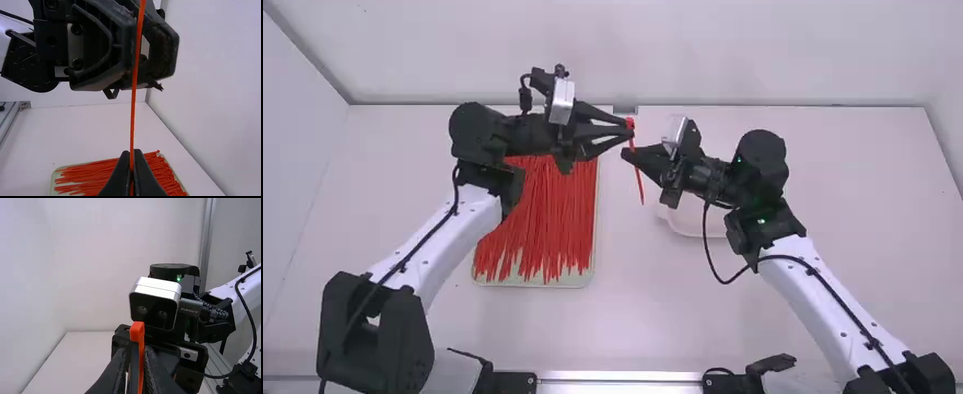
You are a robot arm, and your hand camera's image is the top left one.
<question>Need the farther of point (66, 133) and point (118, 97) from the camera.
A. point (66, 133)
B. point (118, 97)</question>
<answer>B. point (118, 97)</answer>
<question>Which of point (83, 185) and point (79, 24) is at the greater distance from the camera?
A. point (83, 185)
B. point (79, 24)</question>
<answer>A. point (83, 185)</answer>
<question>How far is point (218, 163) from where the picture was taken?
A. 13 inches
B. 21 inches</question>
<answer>B. 21 inches</answer>
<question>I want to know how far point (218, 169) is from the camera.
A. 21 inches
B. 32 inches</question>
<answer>A. 21 inches</answer>
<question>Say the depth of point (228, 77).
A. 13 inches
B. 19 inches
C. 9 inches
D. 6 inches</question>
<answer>B. 19 inches</answer>
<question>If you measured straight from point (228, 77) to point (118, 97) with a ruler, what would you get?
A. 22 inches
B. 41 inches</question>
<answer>A. 22 inches</answer>
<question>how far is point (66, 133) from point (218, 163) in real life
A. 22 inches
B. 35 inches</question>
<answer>A. 22 inches</answer>
